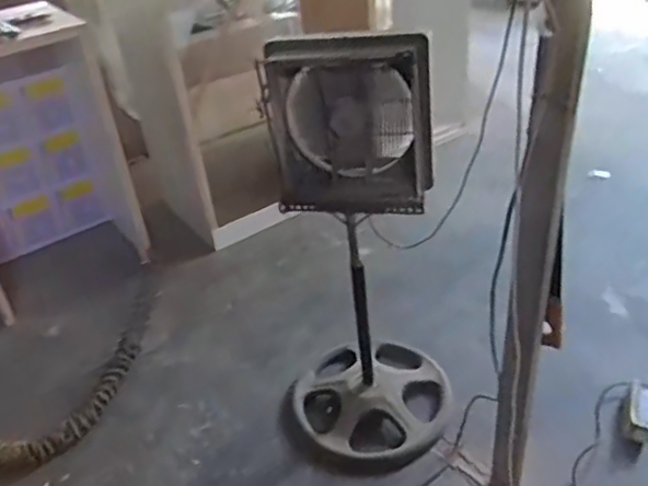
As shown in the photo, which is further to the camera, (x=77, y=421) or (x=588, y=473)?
(x=77, y=421)

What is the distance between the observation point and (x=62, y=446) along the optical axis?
1.852 meters

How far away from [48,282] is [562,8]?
6.579 feet

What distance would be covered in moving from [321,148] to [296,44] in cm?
25.4

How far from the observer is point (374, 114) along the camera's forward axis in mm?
1513

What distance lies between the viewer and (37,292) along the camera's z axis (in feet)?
7.753

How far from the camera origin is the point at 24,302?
7.759ft

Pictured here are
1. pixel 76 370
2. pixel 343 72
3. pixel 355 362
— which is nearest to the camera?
pixel 343 72

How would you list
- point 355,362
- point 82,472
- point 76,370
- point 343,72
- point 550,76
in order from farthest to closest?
point 76,370 → point 355,362 → point 82,472 → point 343,72 → point 550,76

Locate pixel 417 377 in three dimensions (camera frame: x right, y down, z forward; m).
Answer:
(0.289, 0.414, 2.005)

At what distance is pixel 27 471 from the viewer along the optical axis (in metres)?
1.818

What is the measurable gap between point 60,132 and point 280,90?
4.307 ft

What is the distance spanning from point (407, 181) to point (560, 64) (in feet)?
1.785

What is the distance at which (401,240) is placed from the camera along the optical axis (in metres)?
1.593

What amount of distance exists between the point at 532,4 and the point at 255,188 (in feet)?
5.297

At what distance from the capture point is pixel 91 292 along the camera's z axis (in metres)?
2.373

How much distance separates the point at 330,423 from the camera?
1870mm

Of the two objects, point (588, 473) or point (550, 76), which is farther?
point (588, 473)

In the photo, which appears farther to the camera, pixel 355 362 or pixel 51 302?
pixel 51 302

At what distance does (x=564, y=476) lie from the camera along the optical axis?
5.311 ft

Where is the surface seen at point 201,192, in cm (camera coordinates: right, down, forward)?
(-47.6, -19.8, 253.1)

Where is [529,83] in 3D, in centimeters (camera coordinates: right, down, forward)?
(33.1, -25.7, 104.8)

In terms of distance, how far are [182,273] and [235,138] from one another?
0.546 m
